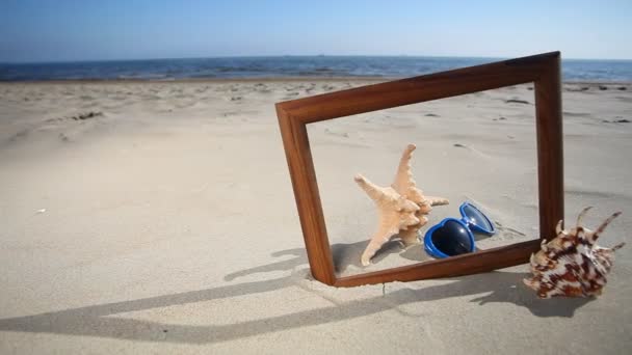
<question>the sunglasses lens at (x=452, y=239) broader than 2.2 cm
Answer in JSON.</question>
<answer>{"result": true}</answer>
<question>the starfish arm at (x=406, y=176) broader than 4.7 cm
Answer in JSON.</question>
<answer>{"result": false}</answer>
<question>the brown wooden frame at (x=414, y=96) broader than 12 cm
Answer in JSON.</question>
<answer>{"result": true}</answer>
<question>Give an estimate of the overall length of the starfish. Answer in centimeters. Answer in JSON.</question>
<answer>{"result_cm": 16.4}</answer>
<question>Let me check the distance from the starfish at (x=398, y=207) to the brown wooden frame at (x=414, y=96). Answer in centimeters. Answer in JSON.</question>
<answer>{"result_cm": 16.3}</answer>
